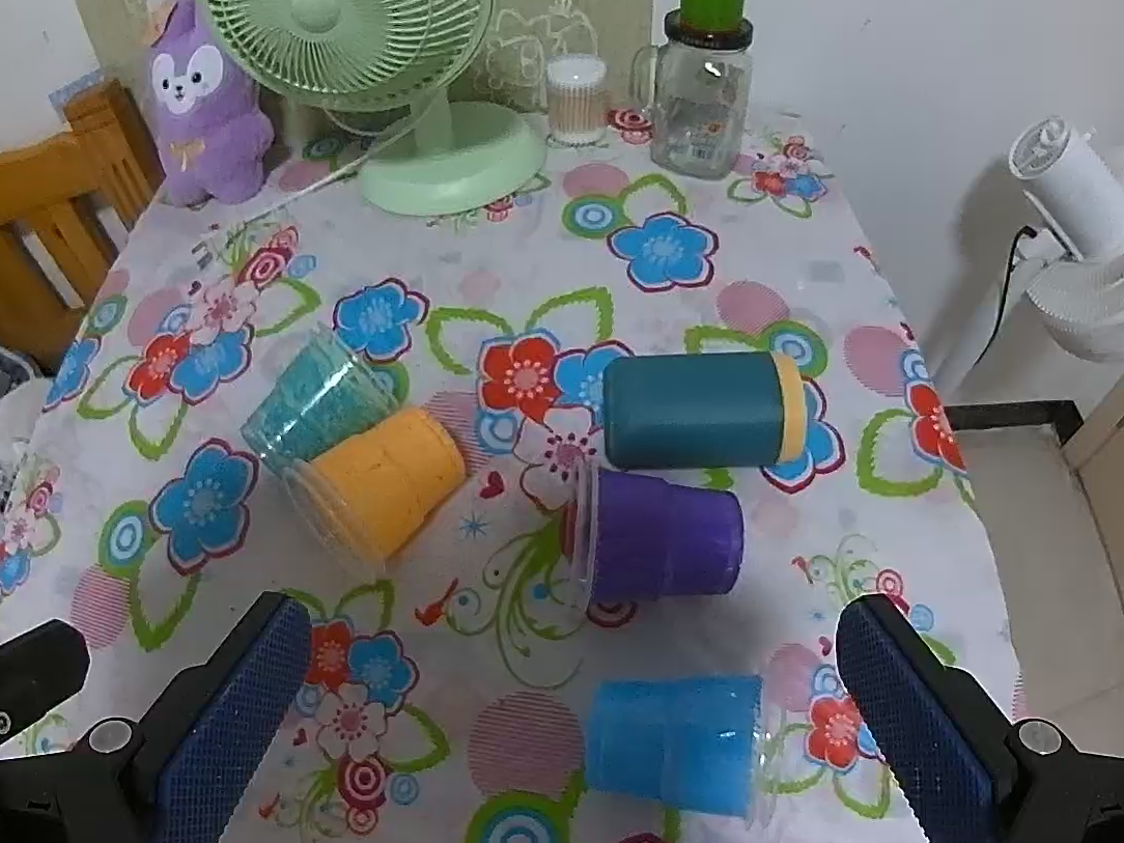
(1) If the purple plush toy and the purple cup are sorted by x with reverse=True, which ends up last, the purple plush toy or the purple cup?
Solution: the purple plush toy
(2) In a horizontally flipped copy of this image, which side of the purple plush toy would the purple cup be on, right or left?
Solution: left
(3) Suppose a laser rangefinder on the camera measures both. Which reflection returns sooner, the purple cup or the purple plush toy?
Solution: the purple cup
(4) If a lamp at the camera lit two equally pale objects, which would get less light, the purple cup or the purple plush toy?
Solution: the purple plush toy
